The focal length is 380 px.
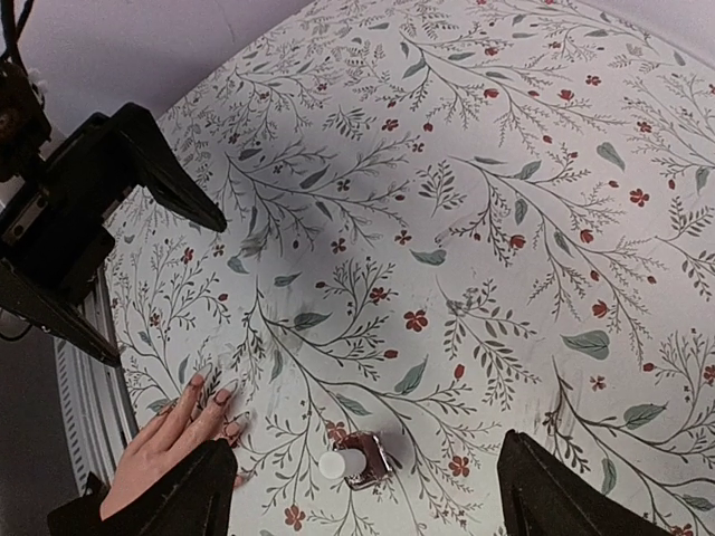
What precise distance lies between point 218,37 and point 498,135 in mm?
557

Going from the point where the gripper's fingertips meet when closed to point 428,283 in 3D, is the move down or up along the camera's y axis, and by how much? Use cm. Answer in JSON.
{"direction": "up", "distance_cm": 4.0}

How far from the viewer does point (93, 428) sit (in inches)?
12.91

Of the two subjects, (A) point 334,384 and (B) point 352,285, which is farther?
(B) point 352,285

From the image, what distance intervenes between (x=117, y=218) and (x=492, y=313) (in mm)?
509

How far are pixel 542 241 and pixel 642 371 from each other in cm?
11.6

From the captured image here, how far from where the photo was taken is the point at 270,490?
0.795 ft

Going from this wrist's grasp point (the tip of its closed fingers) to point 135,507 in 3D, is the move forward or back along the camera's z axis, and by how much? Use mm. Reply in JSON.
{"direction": "back", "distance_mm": 35}

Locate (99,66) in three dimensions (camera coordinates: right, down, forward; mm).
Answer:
(-443, -341, 486)

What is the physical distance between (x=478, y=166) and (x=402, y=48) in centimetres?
21.5

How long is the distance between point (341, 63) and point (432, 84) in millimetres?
140

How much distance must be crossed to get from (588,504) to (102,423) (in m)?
0.44

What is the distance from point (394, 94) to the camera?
0.37 m

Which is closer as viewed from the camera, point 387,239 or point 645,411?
point 645,411

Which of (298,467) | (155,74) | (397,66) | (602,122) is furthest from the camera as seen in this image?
(155,74)

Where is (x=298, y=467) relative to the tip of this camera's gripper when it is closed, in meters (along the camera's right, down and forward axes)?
(-0.044, 0.092, 0.151)

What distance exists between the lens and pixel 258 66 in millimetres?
511

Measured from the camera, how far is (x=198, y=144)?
0.47 meters

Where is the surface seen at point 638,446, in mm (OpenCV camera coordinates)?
(173, 112, 172)

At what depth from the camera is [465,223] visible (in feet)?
0.92

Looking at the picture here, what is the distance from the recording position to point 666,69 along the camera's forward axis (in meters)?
0.27

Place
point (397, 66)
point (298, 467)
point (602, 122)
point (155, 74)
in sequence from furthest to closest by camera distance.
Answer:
point (155, 74), point (397, 66), point (602, 122), point (298, 467)

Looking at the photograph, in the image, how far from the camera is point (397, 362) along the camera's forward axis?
25.5 cm

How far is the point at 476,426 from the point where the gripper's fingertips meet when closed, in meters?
0.15

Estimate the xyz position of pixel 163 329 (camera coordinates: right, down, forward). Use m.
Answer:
(-0.197, 0.065, 0.347)

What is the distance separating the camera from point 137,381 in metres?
0.33

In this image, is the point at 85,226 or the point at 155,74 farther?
the point at 155,74
